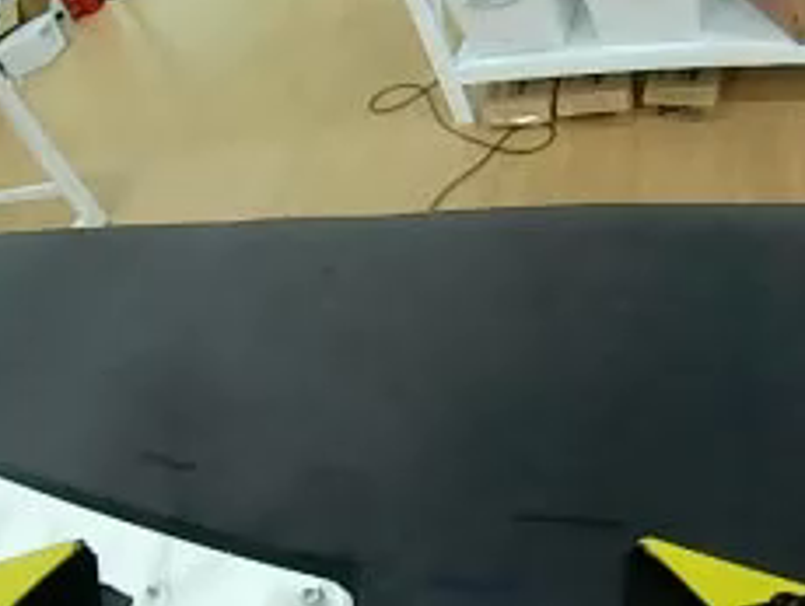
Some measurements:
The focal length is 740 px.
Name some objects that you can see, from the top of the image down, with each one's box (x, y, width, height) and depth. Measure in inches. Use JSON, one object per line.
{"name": "cardboard box", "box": [640, 70, 84, 42], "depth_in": 57.6}
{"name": "cardboard box", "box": [556, 74, 78, 45], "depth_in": 61.6}
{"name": "cardboard box", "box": [476, 81, 80, 45], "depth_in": 67.6}

